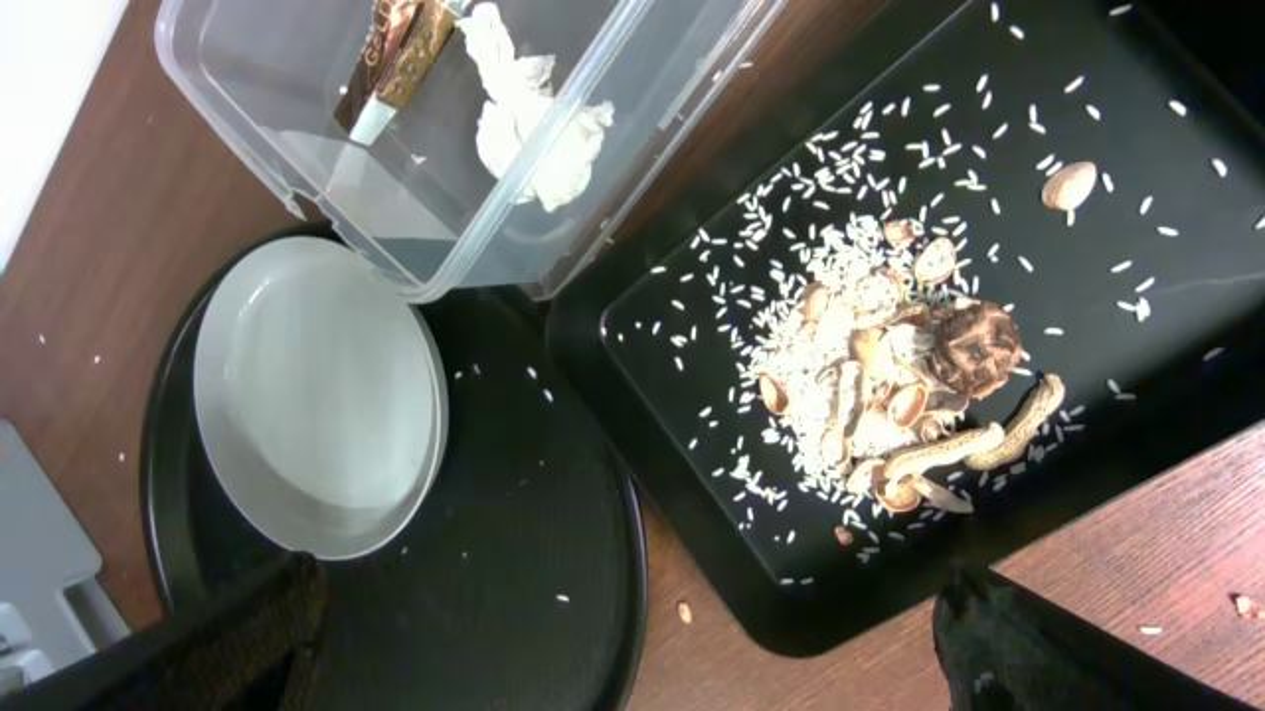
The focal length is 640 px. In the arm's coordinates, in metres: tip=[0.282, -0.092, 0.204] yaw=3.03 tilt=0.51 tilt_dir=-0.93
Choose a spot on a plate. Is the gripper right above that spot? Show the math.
Plate: at (319, 384)
Going straight down, the gripper lands at: (792, 404)
Offset right in the image: about -0.275 m
Offset up in the image: about -0.003 m
Image right, in the arm's axes = (cos(yaw), sin(yaw)) = (cos(3.03), sin(3.03)) = (-0.994, 0.111)
Image up, in the arm's axes = (-sin(yaw), cos(yaw)) = (-0.111, -0.994)
Move = offset right * image right + offset up * image up = -0.275 * (-0.994, 0.111) + (-0.003) * (-0.111, -0.994) = (0.274, -0.028) m
New position = tip + move = (0.282, -0.092) + (0.274, -0.028) = (0.556, -0.120) m
Distance to move = sqrt(0.274^2 + (-0.028)^2) = 0.275 m
Lined up (within 0.02 m)? 0.275 >= 0.02, so no
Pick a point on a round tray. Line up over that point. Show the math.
Round tray: at (485, 619)
Going straight down, the gripper lands at: (792, 404)
Offset right in the image: about -0.164 m
Offset up in the image: about -0.131 m
Image right, in the arm's axes = (cos(yaw), sin(yaw)) = (cos(3.03), sin(3.03)) = (-0.994, 0.111)
Image up, in the arm's axes = (-sin(yaw), cos(yaw)) = (-0.111, -0.994)
Move = offset right * image right + offset up * image up = -0.164 * (-0.994, 0.111) + (-0.131) * (-0.111, -0.994) = (0.178, 0.112) m
New position = tip + move = (0.282, -0.092) + (0.178, 0.112) = (0.460, 0.020) m
Distance to move = sqrt(0.178^2 + 0.112^2) = 0.210 m
Already lined up (within 0.02 m)? 0.210 >= 0.02, so no
